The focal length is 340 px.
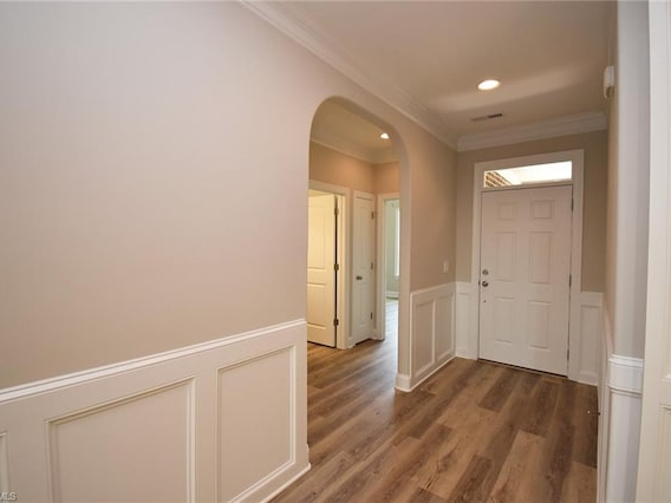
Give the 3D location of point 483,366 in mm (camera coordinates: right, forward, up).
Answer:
(1652, 3710, -1281)

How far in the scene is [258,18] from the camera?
5.51 ft

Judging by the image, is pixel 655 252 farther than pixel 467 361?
No

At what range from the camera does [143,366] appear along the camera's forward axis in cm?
128

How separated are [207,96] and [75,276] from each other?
0.87m

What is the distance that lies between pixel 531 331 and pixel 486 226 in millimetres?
1237

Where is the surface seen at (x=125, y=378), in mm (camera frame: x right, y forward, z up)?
(-751, 1233, -456)

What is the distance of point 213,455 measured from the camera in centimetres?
152

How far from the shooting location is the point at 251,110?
1.63m

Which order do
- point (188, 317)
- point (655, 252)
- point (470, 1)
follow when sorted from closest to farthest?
point (655, 252) → point (188, 317) → point (470, 1)

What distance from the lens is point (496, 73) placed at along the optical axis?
246 cm

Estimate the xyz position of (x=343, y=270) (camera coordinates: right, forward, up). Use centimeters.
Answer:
(11, 438, -25)

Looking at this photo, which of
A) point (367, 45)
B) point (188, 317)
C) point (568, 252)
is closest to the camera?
point (188, 317)

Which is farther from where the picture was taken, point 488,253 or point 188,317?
point 488,253

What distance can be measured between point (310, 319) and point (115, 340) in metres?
3.56

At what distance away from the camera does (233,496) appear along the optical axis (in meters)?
1.63

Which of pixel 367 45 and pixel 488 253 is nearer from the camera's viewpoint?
pixel 367 45

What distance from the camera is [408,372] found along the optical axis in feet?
10.2

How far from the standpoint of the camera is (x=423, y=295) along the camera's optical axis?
329 cm

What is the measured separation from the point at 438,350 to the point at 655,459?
107 inches

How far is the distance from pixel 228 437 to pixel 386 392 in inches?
72.4

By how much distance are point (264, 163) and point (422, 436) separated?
2122 mm

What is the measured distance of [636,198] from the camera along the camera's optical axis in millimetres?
1116
